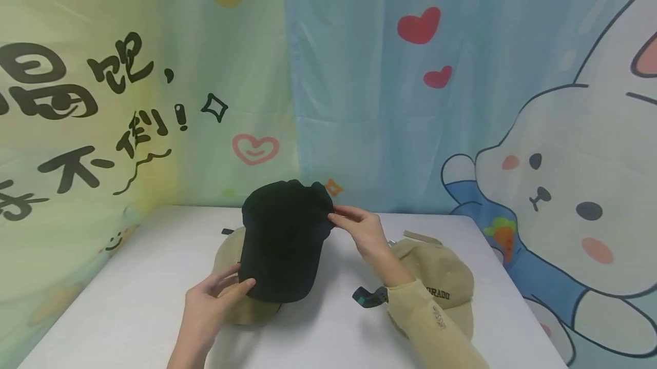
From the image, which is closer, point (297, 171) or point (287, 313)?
point (287, 313)

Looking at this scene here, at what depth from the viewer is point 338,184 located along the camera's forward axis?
716 mm

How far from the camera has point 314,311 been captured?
0.54 meters

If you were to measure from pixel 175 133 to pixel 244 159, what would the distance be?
18.1cm

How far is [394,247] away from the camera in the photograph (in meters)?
0.64

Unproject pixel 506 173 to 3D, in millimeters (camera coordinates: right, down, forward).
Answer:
(445, -31, 604)

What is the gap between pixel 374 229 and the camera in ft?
1.52

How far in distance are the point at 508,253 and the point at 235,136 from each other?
801 mm

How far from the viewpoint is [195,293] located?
1.303 feet

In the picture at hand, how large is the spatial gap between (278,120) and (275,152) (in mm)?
103

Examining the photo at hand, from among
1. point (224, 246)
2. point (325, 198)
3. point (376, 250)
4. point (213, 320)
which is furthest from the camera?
point (224, 246)

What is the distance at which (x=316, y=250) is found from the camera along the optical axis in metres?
0.49

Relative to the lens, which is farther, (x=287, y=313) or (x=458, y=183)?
(x=458, y=183)

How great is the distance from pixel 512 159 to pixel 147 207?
3.136ft

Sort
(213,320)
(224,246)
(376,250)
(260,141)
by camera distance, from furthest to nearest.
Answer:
(260,141) > (224,246) > (376,250) > (213,320)

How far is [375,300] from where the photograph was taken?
0.42m

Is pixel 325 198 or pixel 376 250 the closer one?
pixel 376 250

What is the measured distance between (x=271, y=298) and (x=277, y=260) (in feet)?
0.25

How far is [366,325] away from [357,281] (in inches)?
3.91

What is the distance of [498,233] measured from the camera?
709 mm

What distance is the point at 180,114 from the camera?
0.59 m

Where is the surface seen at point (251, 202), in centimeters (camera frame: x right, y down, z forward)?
(-13.8, 3.9, 50.9)

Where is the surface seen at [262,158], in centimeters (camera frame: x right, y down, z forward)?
(-15.7, -8.2, 69.6)
